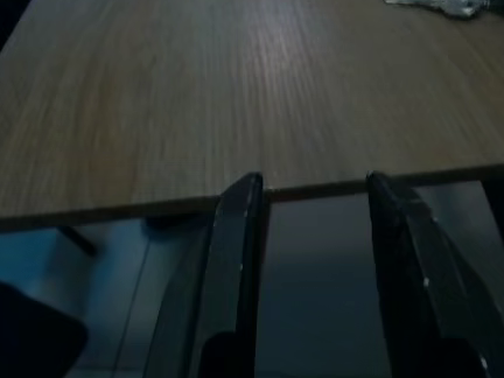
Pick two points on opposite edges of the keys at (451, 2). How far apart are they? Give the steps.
Real size: about 6.0 cm
Edges: (385, 2), (489, 2)
Apparent size = 489 - 385 = 104 px
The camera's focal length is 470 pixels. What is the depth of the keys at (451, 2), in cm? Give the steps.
Depth = focal length * real size / apparent size = 470 * 6.0 / 104 = 27.1 cm
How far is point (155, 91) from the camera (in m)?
0.231
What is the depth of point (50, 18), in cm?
29.4
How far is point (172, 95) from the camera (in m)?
0.229
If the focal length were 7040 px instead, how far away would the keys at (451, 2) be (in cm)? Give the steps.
Depth = focal length * real size / apparent size = 7040 * 6.0 / 104 = 406.2 cm
